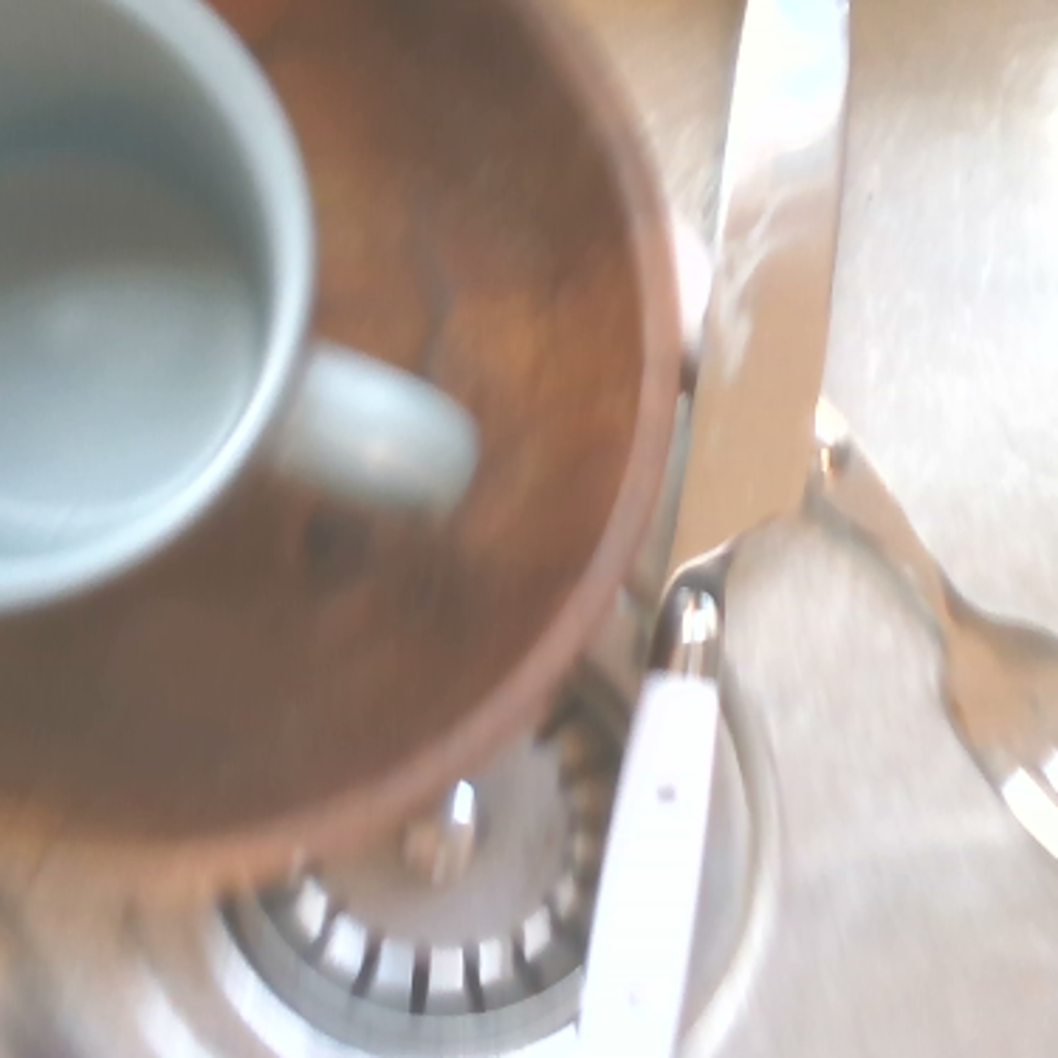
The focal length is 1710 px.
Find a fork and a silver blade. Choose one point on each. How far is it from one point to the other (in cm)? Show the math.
Fork: pixel (1031, 706), depth ≈ 29.5 cm
Silver blade: pixel (782, 167), depth ≈ 30.2 cm
Difference in the image plane ≈ 10.2 cm
Depth difference = 30.2 − 29.5 = 0.7 cm
Total distance = √(difference in the image plane² + depth difference²) = √(10.2² + 0.7²) = 10.2 cm
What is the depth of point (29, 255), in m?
0.290
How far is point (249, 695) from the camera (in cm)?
29.5
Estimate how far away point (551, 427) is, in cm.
28.5
